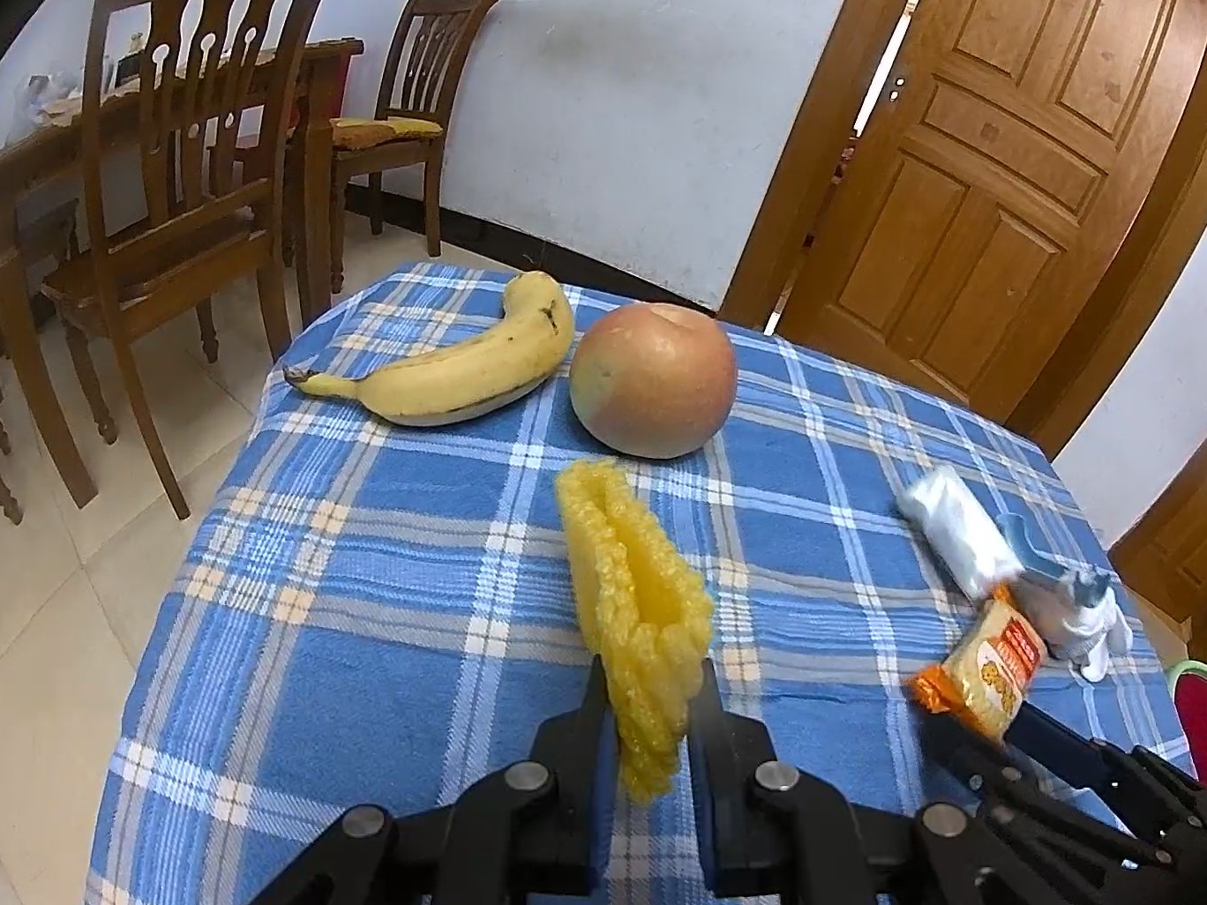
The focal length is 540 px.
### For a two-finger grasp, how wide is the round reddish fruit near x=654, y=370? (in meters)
Looks like 0.067 m.

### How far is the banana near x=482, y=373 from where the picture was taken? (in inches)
Its depth is about 8.0 in.

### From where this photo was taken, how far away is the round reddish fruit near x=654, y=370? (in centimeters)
It's about 19.5 cm away.

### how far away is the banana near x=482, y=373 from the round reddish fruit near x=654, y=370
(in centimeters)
They're about 7.0 cm apart.

